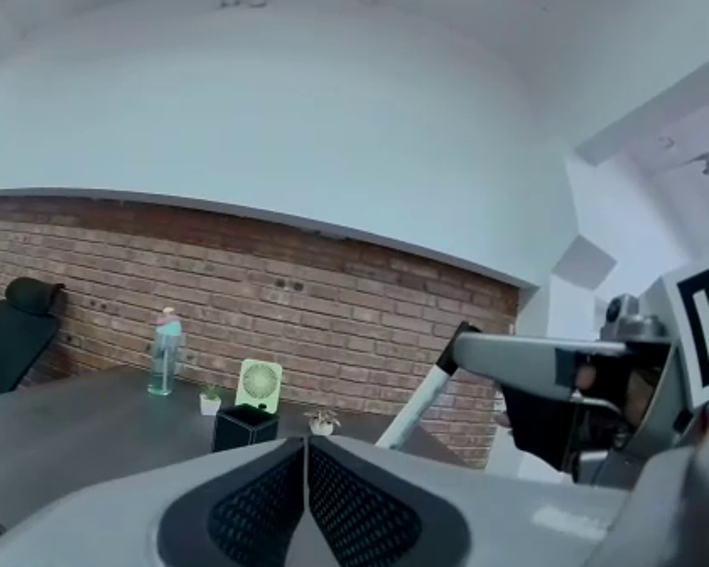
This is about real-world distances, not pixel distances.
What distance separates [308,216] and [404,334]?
614mm

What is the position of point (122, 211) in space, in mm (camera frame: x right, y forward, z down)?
(-1010, 846, -355)

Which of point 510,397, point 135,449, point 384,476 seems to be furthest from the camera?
point 135,449

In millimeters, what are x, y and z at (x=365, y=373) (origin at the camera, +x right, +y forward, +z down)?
(51, 996, 365)

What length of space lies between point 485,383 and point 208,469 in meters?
1.335

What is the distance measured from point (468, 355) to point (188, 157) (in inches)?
43.94

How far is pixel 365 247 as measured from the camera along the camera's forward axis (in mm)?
1081

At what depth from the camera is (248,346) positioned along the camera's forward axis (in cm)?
90.1

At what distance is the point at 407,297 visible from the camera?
1093 mm

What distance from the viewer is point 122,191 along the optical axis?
2.437ft

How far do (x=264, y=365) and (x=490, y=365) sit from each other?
76.5 centimetres

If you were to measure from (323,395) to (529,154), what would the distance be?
64.91 inches

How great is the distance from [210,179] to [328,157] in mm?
458

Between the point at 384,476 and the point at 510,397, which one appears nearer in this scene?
the point at 384,476

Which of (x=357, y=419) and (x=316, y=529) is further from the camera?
(x=357, y=419)

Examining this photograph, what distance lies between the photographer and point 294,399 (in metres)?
0.910

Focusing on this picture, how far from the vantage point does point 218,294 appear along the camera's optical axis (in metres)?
0.904

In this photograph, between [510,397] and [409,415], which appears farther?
[409,415]

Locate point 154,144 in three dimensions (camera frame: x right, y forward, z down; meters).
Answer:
(-0.789, 0.796, -0.605)

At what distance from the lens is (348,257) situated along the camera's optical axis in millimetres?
1056

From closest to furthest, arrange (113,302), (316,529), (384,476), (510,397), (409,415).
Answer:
(384,476) < (510,397) < (409,415) < (316,529) < (113,302)

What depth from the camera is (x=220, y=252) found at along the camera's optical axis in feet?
3.053

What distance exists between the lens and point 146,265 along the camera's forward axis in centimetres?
84.4
